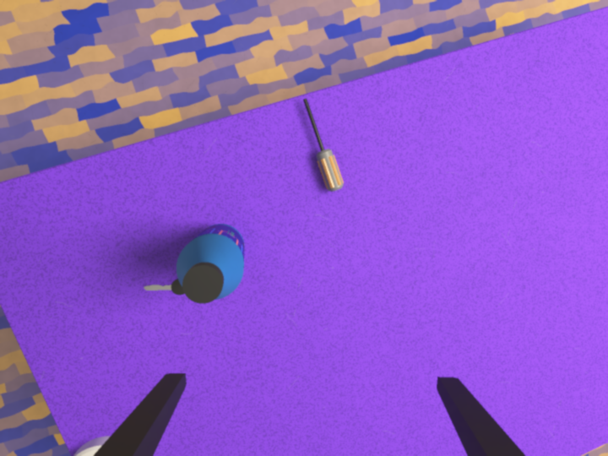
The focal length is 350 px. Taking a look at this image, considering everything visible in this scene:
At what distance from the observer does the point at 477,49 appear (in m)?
0.48

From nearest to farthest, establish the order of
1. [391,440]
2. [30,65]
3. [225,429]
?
[225,429] → [391,440] → [30,65]

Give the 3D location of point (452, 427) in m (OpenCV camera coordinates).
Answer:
(0.230, 0.311, 0.537)

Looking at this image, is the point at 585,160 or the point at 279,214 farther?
the point at 585,160

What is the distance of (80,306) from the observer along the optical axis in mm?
431

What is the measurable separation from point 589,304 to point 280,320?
0.50 metres

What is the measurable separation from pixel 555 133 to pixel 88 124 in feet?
3.81

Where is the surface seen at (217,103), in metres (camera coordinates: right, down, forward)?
(-0.274, -0.394, 1.094)

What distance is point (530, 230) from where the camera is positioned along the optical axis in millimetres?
527

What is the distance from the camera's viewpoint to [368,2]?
1141mm

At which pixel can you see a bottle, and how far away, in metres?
(217, 254), 0.297 metres

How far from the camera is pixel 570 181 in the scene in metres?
0.53

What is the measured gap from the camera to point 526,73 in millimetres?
501

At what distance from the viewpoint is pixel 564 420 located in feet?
1.88

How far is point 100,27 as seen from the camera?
1020mm

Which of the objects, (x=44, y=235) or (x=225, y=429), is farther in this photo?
(x=225, y=429)

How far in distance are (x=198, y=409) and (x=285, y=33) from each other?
1.08 meters

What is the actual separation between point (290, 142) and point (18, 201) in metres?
0.33

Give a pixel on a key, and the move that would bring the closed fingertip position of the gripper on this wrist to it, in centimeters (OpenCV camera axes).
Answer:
(172, 287), offset (-17.1, 3.0, 33.9)

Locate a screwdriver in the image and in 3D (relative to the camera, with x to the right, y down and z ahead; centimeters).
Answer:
[326,160], at (2.9, -8.7, 44.2)
